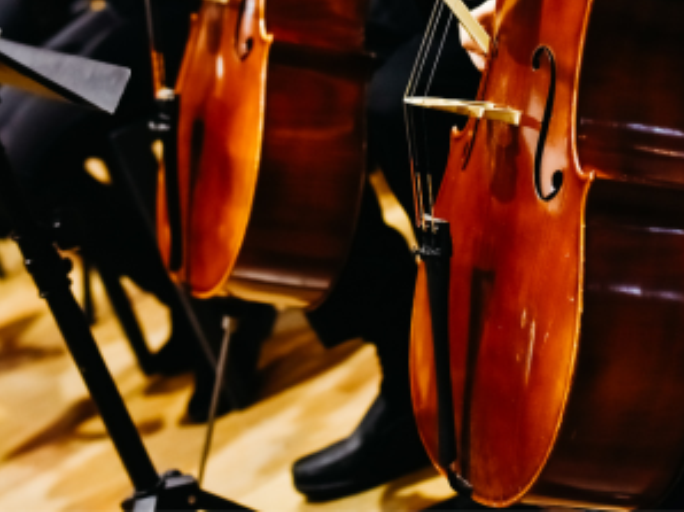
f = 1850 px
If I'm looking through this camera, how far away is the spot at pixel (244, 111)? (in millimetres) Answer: 2215 millimetres
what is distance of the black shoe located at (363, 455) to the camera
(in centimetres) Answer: 234.7 centimetres
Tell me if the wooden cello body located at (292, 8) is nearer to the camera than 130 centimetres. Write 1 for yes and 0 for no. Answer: 0
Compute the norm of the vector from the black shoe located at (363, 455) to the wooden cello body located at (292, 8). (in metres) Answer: 0.583 metres
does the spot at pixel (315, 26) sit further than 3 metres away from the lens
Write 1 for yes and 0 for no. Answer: 0
